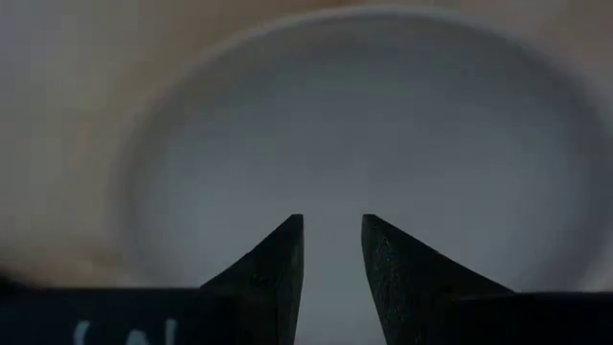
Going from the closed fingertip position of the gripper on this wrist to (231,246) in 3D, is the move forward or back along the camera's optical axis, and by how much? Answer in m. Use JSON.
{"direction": "forward", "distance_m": 0.039}

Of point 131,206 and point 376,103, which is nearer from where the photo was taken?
point 376,103

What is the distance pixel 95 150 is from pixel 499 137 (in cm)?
15.5

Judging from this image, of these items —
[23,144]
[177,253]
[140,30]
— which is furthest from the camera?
[177,253]

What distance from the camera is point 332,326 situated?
0.192m

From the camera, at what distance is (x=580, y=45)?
10.0cm

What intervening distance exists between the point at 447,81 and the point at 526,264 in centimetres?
12.4

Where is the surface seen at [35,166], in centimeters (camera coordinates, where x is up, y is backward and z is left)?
(0.4, -11.9, 10.5)

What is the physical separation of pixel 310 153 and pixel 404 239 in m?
0.052

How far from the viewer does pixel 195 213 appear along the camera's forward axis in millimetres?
135

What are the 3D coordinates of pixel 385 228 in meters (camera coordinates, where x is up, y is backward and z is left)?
(-0.015, -0.090, -0.022)

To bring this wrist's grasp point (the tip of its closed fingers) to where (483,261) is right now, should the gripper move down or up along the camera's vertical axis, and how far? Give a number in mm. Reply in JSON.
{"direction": "down", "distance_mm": 26}

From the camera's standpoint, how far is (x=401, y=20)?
94 mm

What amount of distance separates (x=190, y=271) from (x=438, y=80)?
14.3 cm

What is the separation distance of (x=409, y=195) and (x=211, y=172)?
0.274ft

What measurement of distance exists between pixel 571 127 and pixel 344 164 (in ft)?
0.289

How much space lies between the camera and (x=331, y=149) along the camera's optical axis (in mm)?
119

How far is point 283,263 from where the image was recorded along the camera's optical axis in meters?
0.069

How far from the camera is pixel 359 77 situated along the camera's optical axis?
0.339 ft

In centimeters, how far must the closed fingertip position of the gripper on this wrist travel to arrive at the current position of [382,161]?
3.4

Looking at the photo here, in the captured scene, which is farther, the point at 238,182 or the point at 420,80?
the point at 238,182

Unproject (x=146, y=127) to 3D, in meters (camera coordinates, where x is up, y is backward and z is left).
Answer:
(0.017, -0.111, 0.059)

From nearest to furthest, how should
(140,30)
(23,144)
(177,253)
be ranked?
(140,30)
(23,144)
(177,253)

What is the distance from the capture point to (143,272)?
15.7 centimetres

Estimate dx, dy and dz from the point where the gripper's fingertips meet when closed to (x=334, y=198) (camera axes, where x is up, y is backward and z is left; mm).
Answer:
(9, -24, -1)

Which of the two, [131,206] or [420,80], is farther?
[131,206]

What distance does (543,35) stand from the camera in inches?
3.85
